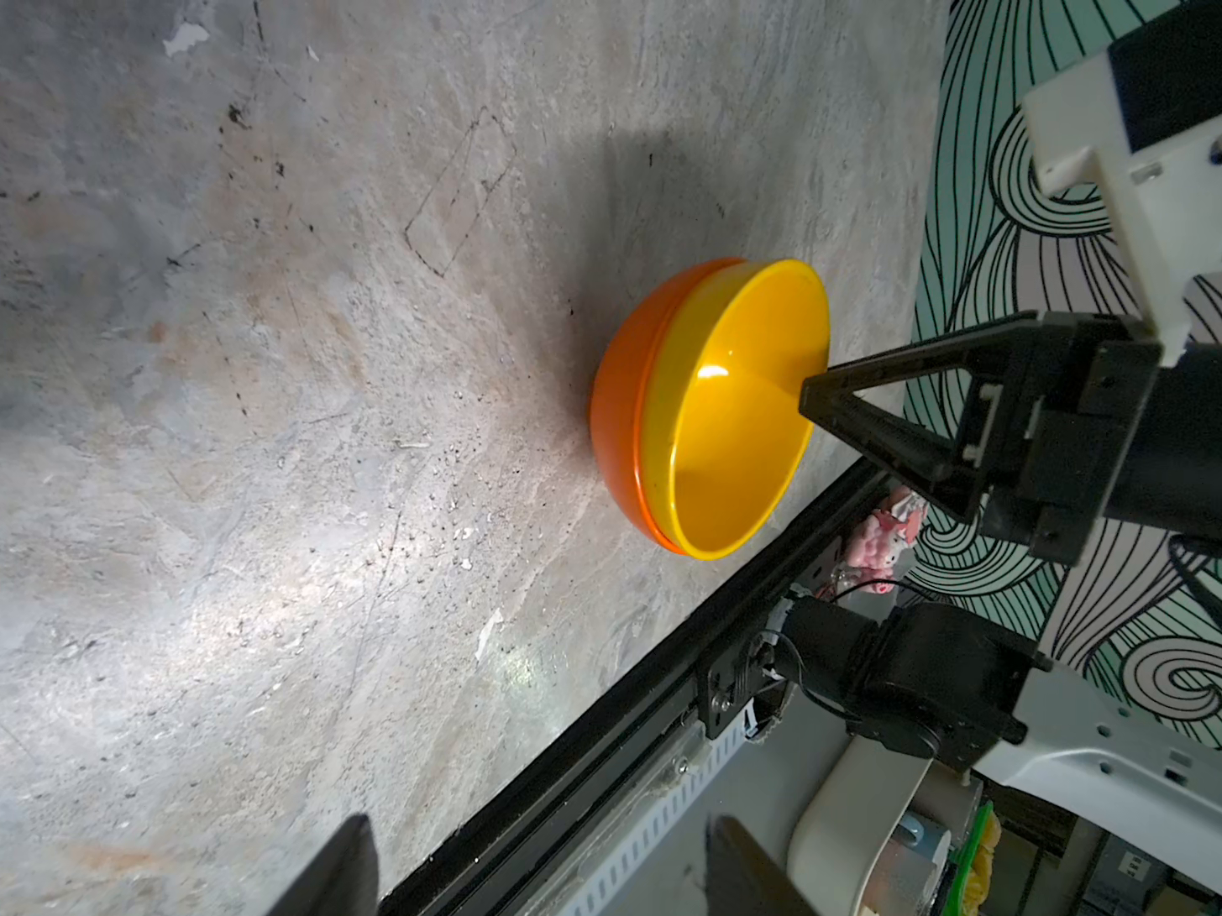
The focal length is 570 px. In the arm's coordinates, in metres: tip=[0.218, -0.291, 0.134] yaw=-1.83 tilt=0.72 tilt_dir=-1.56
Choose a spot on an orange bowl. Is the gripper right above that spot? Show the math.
Orange bowl: at (627, 362)
Spot straight below the gripper: (281, 594)
Offset right in the picture ≈ 0.114 m
Offset up in the picture ≈ 0.069 m
Picture right, in the arm's axes = (cos(yaw), sin(yaw)) = (cos(-1.83), sin(-1.83)) = (-0.256, -0.967)
Picture up, in the arm's axes = (-sin(yaw), cos(yaw)) = (0.967, -0.256)
Move = offset right · picture right + offset up · picture up = 0.114 · (-0.256, -0.967) + 0.069 · (0.967, -0.256) = (0.038, -0.128) m
Goal = tip + move = (0.218, -0.291) + (0.038, -0.128) = (0.256, -0.419) m
Length of the move = √(0.038² + (-0.128)²) = 0.134 m
Lined up (within 0.02 m)? 0.134 ≥ 0.02, so no
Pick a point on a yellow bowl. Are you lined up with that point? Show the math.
Yellow bowl: at (750, 327)
Spot straight below the gripper: (281, 594)
Offset right in the picture ≈ 0.185 m
Offset up in the picture ≈ 0.081 m
Picture right, in the arm's axes = (cos(yaw), sin(yaw)) = (cos(-1.83), sin(-1.83)) = (-0.256, -0.967)
Picture up, in the arm's axes = (-sin(yaw), cos(yaw)) = (0.967, -0.256)
Move = offset right · picture right + offset up · picture up = 0.185 · (-0.256, -0.967) + 0.081 · (0.967, -0.256) = (0.031, -0.200) m
Goal = tip + move = (0.218, -0.291) + (0.031, -0.200) = (0.249, -0.491) m
Length of the move = √(0.031² + (-0.200)²) = 0.202 m
Lined up (within 0.02 m)? 0.202 ≥ 0.02, so no
